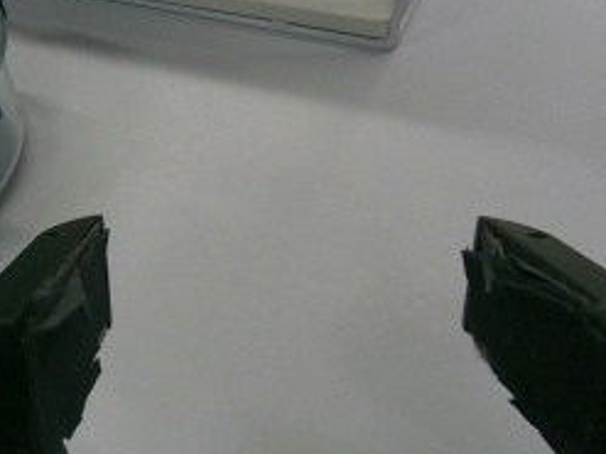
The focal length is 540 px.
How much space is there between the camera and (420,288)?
192 millimetres

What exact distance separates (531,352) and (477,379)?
9.4 cm

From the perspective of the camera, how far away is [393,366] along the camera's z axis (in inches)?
6.94

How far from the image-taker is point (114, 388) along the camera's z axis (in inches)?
6.79

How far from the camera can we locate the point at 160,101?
25.0cm

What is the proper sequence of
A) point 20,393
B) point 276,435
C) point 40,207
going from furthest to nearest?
point 40,207
point 276,435
point 20,393

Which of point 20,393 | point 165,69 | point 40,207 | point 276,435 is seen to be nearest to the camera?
point 20,393

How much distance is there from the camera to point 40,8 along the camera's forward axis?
0.987 ft

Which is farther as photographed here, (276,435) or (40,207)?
(40,207)

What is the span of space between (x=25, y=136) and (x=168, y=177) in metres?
0.078

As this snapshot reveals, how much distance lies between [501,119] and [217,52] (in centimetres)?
13.8

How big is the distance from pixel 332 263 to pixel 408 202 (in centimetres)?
4.0

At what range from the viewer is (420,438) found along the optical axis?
16.4 centimetres

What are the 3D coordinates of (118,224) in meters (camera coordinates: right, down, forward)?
(-0.075, -0.001, 0.210)

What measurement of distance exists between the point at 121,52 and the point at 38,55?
4.9cm

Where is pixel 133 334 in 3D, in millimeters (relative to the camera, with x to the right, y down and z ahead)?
(-60, 38, 183)

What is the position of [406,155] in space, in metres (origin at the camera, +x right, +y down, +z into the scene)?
(0.042, -0.029, 0.226)

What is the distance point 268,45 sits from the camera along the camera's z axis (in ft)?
0.884

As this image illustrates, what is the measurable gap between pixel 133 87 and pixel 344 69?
104 mm

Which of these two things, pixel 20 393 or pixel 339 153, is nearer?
pixel 20 393

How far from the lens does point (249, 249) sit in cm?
20.2

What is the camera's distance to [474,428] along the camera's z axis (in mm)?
165
